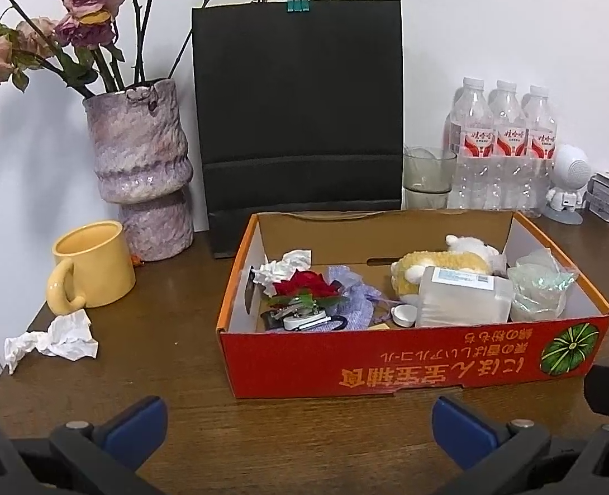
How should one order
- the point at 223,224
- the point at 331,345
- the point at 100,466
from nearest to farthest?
the point at 100,466 < the point at 331,345 < the point at 223,224

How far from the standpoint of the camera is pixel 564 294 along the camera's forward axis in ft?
1.109

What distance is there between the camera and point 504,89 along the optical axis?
1.877ft

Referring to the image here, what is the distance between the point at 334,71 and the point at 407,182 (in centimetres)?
20.4

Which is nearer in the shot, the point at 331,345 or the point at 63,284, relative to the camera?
the point at 331,345

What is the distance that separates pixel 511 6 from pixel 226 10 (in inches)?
17.73

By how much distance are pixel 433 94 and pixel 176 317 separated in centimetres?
49.6

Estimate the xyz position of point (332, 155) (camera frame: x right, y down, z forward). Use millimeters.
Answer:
(35, -117, 521)

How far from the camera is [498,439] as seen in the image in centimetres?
9.1

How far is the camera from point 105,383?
1.134 ft

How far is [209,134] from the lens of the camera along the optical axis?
496 millimetres

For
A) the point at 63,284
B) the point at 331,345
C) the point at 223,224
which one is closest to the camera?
the point at 331,345

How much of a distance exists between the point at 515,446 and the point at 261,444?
0.243m

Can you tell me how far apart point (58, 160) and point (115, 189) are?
0.647ft

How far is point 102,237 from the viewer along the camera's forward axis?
0.505 meters

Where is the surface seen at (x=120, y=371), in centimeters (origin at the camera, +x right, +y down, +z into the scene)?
(-17.7, 11.5, 36.0)

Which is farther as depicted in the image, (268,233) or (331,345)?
(268,233)

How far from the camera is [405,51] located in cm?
57.4

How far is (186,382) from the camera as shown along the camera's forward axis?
13.61 inches

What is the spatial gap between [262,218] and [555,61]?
1.882 feet

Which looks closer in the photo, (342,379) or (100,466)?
(100,466)

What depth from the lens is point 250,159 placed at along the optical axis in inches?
20.30

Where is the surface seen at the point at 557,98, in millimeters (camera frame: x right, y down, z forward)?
(446, -277, 611)
